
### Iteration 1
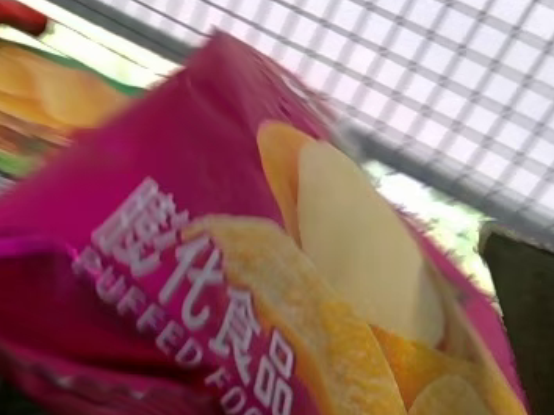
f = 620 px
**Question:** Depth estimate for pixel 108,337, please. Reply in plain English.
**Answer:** From the viewpoint of this photo, pixel 108,337 is 5.6 centimeters away.

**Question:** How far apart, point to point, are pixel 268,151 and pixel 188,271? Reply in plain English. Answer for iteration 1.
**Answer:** The Euclidean distance from pixel 268,151 to pixel 188,271 measures 2.4 centimeters.

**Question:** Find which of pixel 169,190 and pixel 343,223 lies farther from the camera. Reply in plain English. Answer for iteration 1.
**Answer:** Between pixel 169,190 and pixel 343,223, the more distant from the lens is pixel 343,223.


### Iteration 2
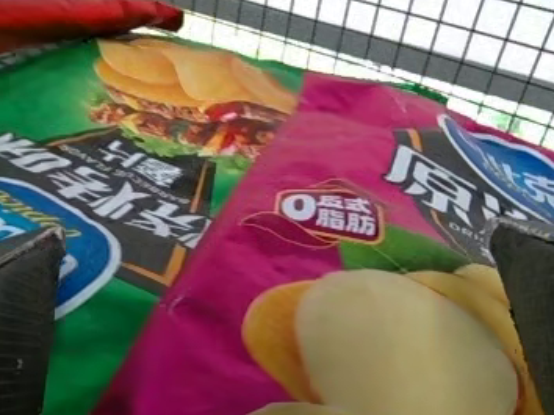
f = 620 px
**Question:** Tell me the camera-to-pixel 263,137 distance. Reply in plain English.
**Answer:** Pixel 263,137 is at a depth of 17.4 centimeters.

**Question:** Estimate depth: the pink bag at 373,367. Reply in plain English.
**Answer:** Seen from the camera, the pink bag at 373,367 lies at a depth of 10.7 centimeters.

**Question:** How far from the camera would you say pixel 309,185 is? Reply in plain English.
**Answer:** The estimated depth of pixel 309,185 from the camera is 15.0 centimeters.

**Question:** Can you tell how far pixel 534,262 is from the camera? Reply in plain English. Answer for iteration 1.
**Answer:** Seen from the camera, pixel 534,262 lies at a depth of 9.2 centimeters.

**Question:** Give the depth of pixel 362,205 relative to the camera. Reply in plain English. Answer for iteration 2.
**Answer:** Pixel 362,205 is at a depth of 14.7 centimeters.

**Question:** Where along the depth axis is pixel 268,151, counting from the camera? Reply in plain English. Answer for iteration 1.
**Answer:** The distance from the camera to pixel 268,151 is 7.9 centimeters.

